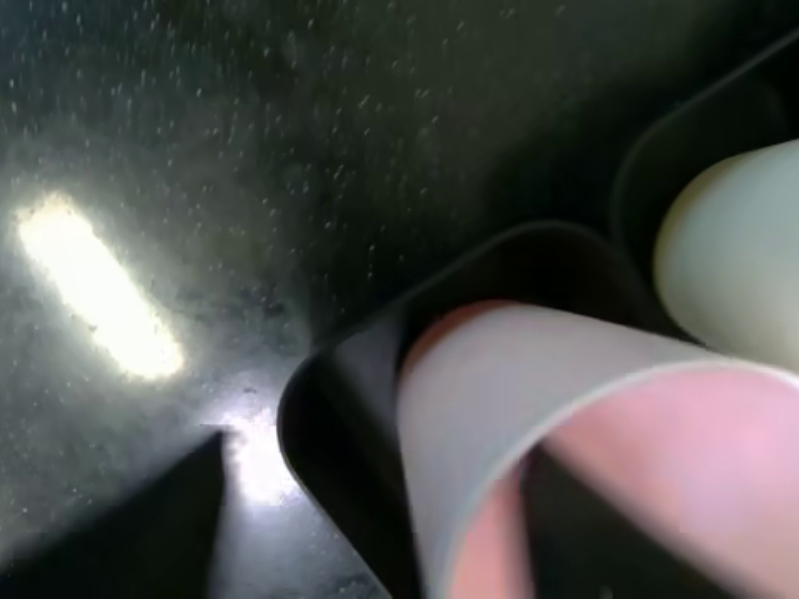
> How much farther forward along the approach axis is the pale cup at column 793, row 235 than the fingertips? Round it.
3 cm
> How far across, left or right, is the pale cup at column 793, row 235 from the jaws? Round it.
Right by 8 cm
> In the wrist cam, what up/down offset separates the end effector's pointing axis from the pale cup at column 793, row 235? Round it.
Up by 4 cm
